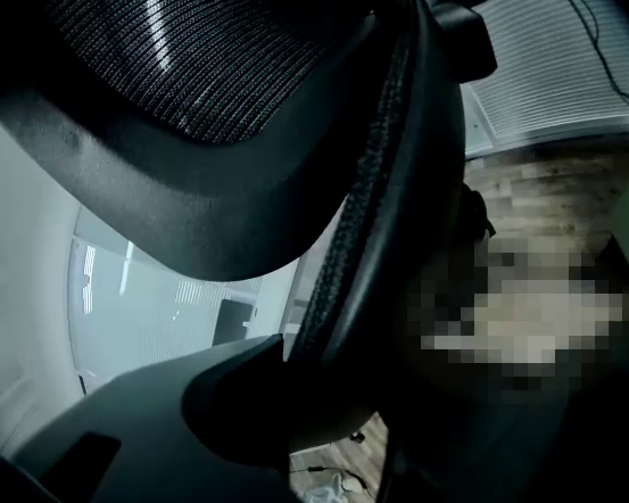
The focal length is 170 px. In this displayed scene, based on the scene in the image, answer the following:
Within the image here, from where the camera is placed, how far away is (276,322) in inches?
30.80

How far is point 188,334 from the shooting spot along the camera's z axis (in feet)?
3.618

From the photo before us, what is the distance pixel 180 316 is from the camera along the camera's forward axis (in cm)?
107.9

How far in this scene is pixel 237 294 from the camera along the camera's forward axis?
1.262m

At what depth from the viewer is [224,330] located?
4.017 ft

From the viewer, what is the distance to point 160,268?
40.04 inches

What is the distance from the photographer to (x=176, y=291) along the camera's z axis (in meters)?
1.069

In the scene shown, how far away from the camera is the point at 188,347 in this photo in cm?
109.8

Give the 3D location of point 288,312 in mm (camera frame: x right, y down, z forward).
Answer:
(-130, 301, 818)

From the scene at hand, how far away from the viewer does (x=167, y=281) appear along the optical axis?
1040mm
